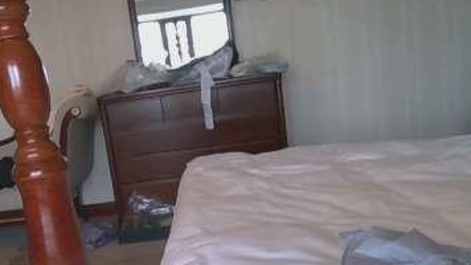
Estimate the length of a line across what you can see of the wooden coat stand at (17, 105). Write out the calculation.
Actual size ≈ 7.3 cm
Opposite edges: (1, 109), (49, 98)
Apparent size = √((49 − 1)² + (109 − 98)²) = 49 px
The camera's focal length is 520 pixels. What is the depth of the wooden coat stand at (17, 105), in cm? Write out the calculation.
Depth = focal length × actual size ÷ apparent size = 520 × 7.3 ÷ 49 = 77.5 cm
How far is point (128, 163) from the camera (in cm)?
344.9
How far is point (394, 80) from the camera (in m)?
3.70
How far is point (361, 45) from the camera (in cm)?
366.4
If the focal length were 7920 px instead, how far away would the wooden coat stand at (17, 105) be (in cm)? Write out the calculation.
Depth = focal length × actual size ÷ apparent size = 7920 × 7.3 ÷ 49 = 1179.9 cm
